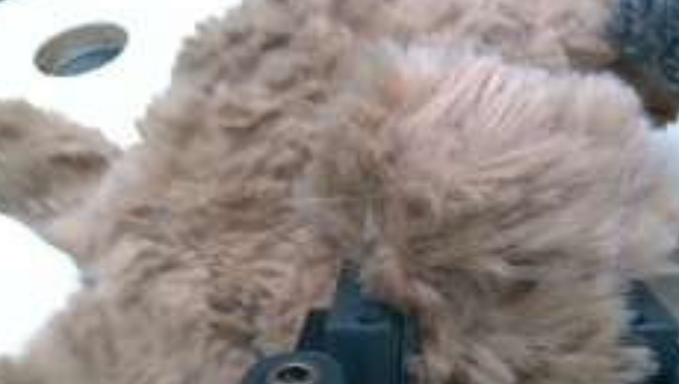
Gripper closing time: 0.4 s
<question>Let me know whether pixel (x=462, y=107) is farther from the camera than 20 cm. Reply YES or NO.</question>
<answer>NO</answer>
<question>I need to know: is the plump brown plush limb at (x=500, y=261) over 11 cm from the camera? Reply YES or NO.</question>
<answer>NO</answer>
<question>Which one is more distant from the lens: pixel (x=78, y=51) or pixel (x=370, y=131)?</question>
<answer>pixel (x=78, y=51)</answer>
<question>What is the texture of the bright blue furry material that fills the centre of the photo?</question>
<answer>It is brown, not blue, and fluffy.</answer>
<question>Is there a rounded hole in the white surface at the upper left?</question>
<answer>Yes, there is.</answer>
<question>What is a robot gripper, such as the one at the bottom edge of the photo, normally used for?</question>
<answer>Grasping and holding objects.</answer>
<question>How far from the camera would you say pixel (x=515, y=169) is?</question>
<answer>8.3 cm</answer>
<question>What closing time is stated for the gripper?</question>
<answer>0.4 s</answer>
